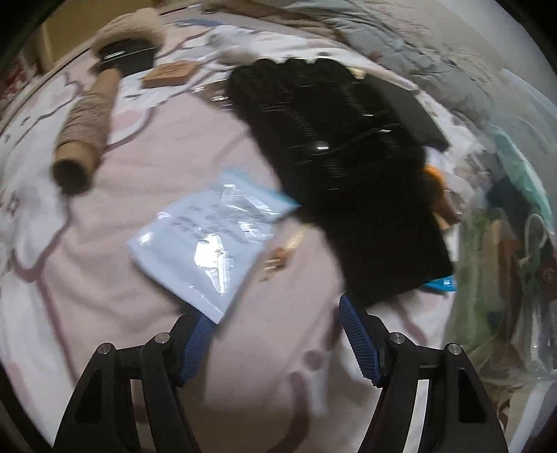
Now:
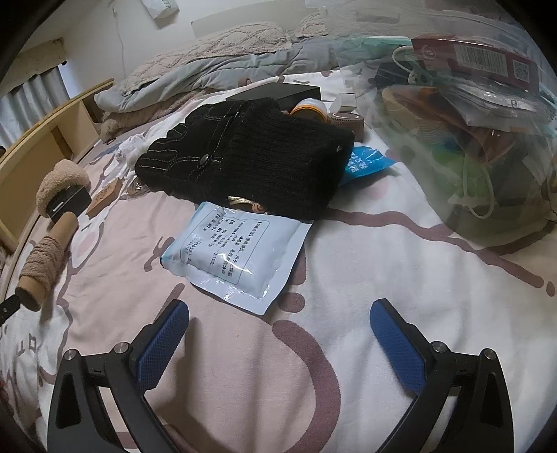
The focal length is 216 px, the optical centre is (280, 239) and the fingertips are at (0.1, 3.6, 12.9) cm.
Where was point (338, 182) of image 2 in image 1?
[422, 283]
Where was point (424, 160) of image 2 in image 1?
[468, 298]
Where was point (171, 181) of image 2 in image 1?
[265, 128]
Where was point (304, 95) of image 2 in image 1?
[434, 141]
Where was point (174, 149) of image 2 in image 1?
[288, 90]
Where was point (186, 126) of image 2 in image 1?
[312, 71]
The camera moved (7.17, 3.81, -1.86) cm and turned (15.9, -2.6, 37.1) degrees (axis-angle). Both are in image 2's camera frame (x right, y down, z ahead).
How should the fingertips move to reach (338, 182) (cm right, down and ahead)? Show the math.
Match in image 1: (422, 283)
Lens distortion: too large to triangulate
Estimated depth ≈ 13.9 cm
Right of the camera ≈ 3.9 cm
Down from the camera ≈ -3.9 cm
Offset = (right, down, depth) − fingertips = (3.9, -3.9, 13.9) − (0.1, 3.6, 12.9) = (3.8, -7.5, 1.0) cm
Between the fingers? no
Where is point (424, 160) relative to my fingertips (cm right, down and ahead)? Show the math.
Match in image 1: (468, 298)
Lens distortion: too large to triangulate
Estimated depth ≈ 14.1 cm
Right of the camera ≈ 12.0 cm
Down from the camera ≈ -6.6 cm
Offset = (right, down, depth) − fingertips = (12.0, -6.6, 14.1) − (0.1, 3.6, 12.9) = (11.9, -10.2, 1.2) cm
Between the fingers? no
